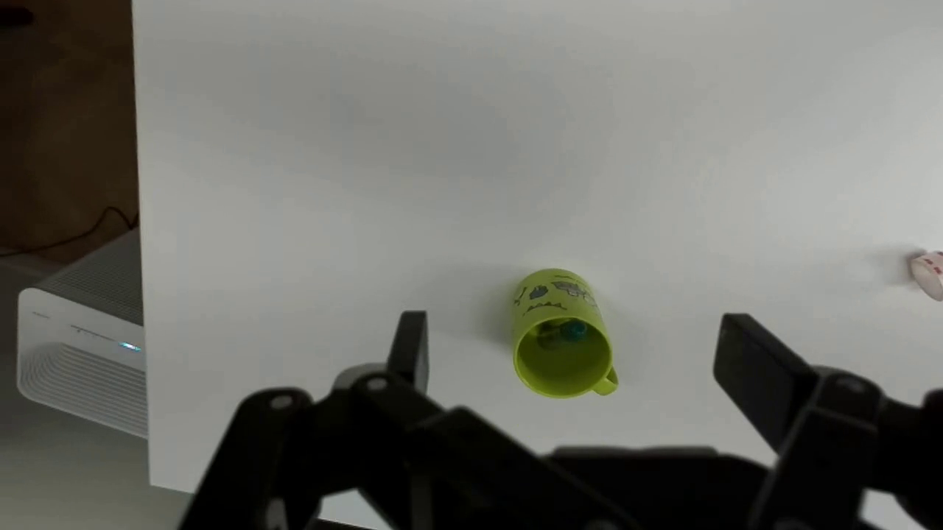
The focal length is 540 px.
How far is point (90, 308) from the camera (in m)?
0.858
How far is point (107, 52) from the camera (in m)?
1.203
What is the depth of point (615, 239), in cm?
51.2
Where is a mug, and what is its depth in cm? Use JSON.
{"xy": [558, 339], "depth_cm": 48.3}
